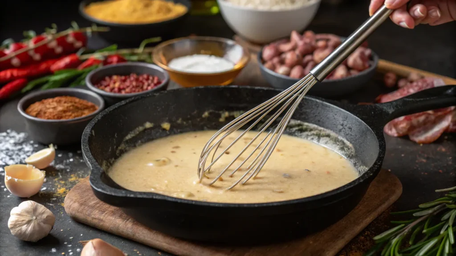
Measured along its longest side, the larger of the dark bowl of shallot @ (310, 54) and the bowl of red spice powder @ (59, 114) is the dark bowl of shallot.
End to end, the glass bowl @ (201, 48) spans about 4.5 in.
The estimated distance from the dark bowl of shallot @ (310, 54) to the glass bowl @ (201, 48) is 5.4 in.
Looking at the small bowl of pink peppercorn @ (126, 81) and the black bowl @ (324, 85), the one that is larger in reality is the black bowl.
